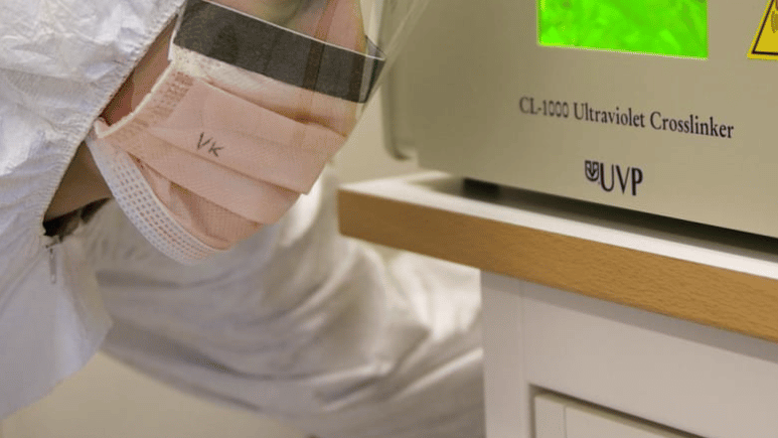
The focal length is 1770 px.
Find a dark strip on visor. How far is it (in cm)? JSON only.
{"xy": [275, 51], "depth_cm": 77.4}
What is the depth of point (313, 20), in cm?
79.0
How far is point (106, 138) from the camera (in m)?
0.781
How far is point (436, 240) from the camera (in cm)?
84.1
